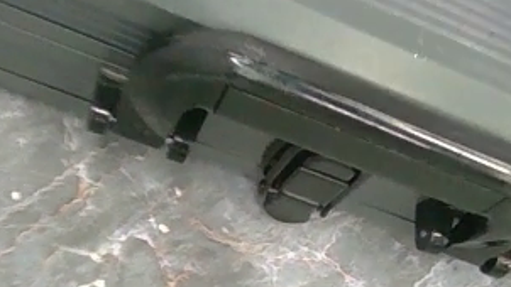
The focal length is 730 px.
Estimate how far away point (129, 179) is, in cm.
27.2
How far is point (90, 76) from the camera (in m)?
0.236
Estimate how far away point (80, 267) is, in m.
0.256
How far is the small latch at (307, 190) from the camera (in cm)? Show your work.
Actual size ≈ 2.8 cm
Endpoints: (261, 172), (336, 202)
Size in the image = √((336 − 261)² + (202 − 172)²) = 81 px
Depth = focal length × actual size / size in the image = 730 × 2.8 / 81 = 25.2 cm
